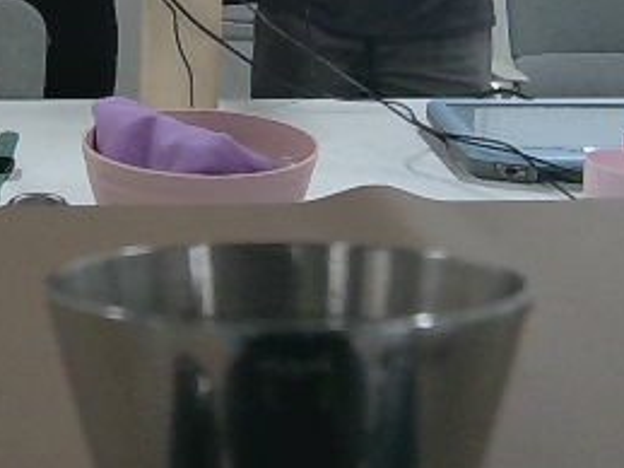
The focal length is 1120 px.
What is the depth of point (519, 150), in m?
1.15
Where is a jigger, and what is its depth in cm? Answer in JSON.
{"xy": [285, 404], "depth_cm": 19.6}
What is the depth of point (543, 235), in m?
0.71
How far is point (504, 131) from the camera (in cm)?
123.7
